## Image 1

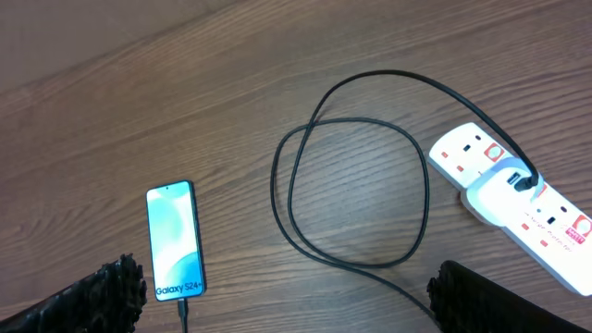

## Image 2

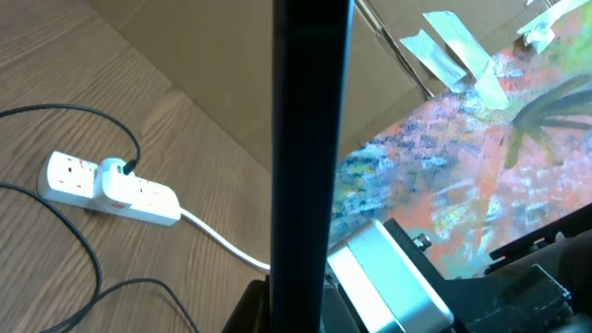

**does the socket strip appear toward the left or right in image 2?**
Left.

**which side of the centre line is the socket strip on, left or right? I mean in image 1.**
Right.

